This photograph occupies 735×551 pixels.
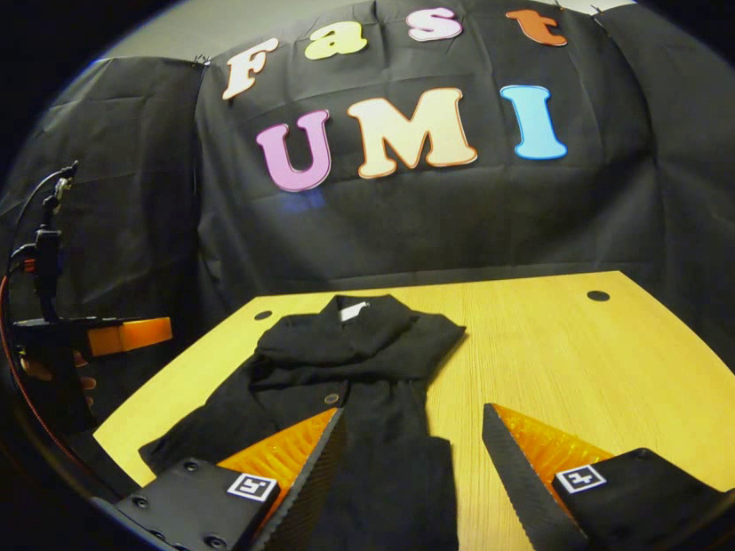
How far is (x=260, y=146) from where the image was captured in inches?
37.70

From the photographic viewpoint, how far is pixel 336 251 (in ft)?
3.335

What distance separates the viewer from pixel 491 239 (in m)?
0.852

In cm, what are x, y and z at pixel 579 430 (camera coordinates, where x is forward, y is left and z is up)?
(20.9, -22.4, -18.3)

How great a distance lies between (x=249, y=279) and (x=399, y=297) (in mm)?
698

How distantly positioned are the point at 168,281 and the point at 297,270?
1.725ft

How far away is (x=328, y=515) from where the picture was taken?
0.605 feet

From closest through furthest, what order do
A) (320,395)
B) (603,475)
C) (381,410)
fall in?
(603,475) < (381,410) < (320,395)

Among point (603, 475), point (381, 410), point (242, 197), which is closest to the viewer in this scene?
point (603, 475)

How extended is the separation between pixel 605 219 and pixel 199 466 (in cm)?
107.2

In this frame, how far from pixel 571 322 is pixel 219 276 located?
1.170 meters

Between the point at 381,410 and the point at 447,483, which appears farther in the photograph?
the point at 381,410

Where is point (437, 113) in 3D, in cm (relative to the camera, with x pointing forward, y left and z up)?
(76.1, -19.1, 57.8)

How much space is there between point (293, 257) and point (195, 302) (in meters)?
0.478

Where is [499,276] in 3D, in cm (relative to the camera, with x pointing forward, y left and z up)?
(88.7, -42.9, 0.5)

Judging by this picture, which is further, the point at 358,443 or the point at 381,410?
the point at 381,410

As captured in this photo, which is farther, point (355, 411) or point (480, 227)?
point (480, 227)

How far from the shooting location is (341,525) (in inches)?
6.73

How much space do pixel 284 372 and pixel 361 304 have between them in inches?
11.74

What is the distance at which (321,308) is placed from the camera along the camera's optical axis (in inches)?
28.02

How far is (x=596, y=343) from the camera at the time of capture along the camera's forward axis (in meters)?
0.337

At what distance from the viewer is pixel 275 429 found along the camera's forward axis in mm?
310

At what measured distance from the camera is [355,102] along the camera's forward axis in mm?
819
